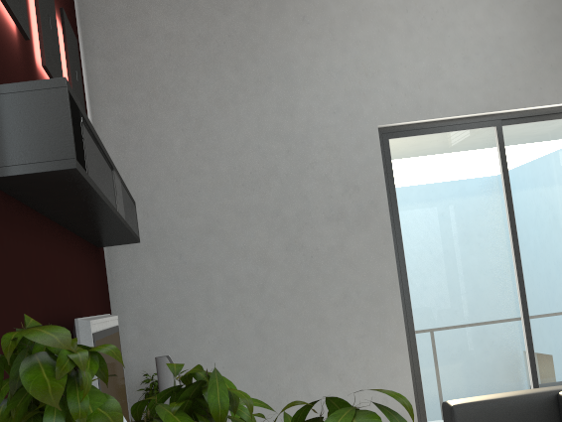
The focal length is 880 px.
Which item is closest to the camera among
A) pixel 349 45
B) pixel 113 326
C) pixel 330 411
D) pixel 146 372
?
pixel 330 411

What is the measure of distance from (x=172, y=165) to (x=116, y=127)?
1.72 ft

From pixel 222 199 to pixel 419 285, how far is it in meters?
1.71

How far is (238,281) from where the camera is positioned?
22.4 feet

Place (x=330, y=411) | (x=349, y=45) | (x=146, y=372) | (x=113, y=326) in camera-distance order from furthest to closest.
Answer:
(x=349, y=45), (x=146, y=372), (x=113, y=326), (x=330, y=411)

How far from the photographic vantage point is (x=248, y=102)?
697cm

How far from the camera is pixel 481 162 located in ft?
23.7

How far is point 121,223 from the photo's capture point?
4.81m

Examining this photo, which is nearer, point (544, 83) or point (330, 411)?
point (330, 411)

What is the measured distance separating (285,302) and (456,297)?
138cm

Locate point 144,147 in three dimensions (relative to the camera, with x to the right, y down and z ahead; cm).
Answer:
(-107, -50, 685)

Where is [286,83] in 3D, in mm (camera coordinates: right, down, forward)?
(38, -999, 7019)

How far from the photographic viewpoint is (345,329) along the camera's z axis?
6.87m

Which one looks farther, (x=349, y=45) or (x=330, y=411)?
(x=349, y=45)

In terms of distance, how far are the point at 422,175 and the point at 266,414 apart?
7.44ft

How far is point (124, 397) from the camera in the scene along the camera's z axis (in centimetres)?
470

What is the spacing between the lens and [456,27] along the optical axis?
7205 millimetres

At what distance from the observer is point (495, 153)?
7.24 metres

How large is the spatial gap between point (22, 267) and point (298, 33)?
4.27 metres

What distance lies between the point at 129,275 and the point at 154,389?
1.02 m

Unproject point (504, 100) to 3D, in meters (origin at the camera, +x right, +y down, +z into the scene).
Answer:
(1.77, -0.87, 7.18)

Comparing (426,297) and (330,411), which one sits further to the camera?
(426,297)

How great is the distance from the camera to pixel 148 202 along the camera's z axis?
6.81 m
